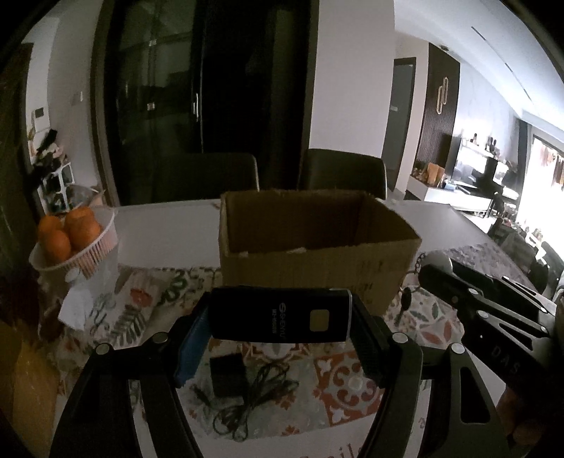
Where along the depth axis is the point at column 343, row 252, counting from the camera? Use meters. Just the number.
0.199
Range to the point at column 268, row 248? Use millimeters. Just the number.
357
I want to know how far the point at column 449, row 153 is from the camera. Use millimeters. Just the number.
2191
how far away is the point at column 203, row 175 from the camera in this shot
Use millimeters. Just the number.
637
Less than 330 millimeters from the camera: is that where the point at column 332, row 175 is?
Nope
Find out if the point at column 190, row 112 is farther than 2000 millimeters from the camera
Nope
